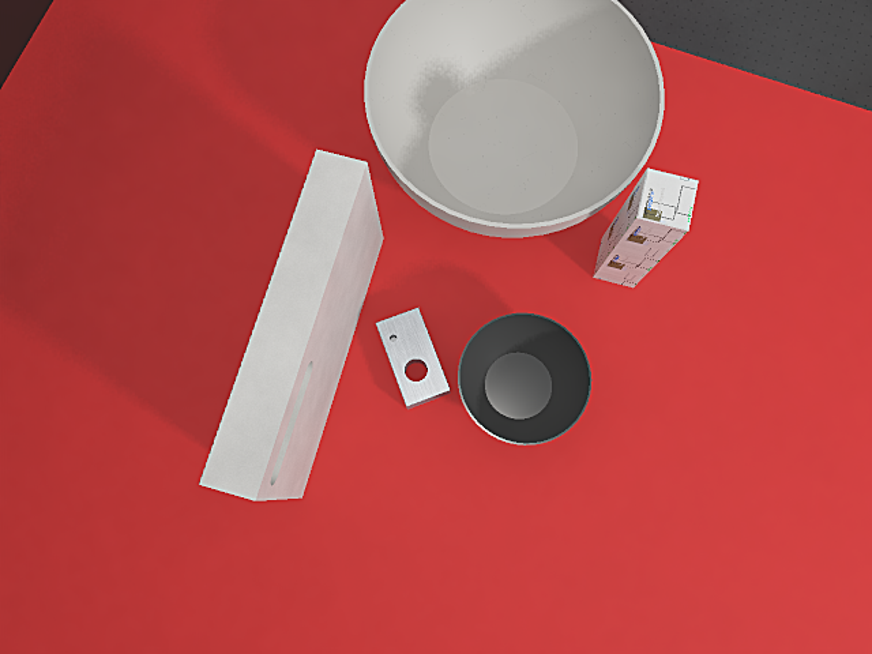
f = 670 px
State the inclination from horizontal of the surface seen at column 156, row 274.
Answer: roughly 0 degrees
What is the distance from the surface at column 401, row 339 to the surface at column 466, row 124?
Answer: roughly 0.20 m
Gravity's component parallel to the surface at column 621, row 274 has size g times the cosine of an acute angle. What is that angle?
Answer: roughly 0 degrees
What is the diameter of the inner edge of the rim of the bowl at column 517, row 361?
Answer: roughly 0.09 m
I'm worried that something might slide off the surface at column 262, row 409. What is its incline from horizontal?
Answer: roughly 0 degrees
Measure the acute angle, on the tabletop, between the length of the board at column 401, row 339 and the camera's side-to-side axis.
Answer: roughly 69 degrees
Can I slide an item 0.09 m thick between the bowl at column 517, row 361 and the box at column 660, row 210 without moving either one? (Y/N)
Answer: N
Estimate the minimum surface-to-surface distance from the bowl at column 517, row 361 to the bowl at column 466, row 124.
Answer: roughly 0.06 m
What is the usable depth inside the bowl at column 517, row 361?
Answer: roughly 0.04 m
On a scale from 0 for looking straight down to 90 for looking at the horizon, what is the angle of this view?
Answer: roughly 14 degrees
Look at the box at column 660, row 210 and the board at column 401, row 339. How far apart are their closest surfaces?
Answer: roughly 0.14 m
